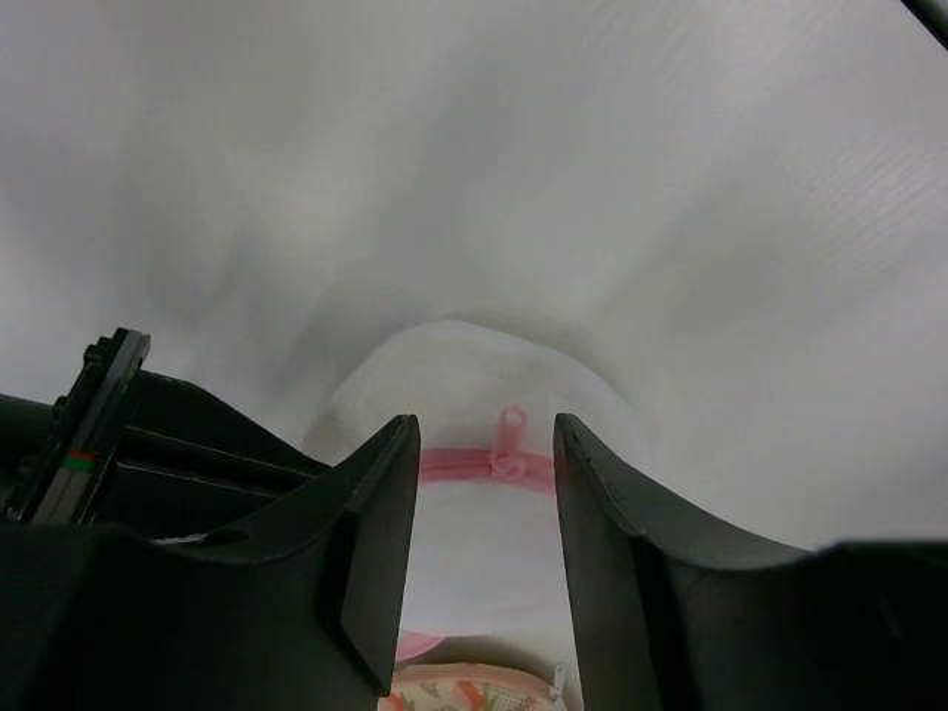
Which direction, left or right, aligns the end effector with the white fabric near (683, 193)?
Right
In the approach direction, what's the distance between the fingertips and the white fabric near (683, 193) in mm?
About 109 millimetres
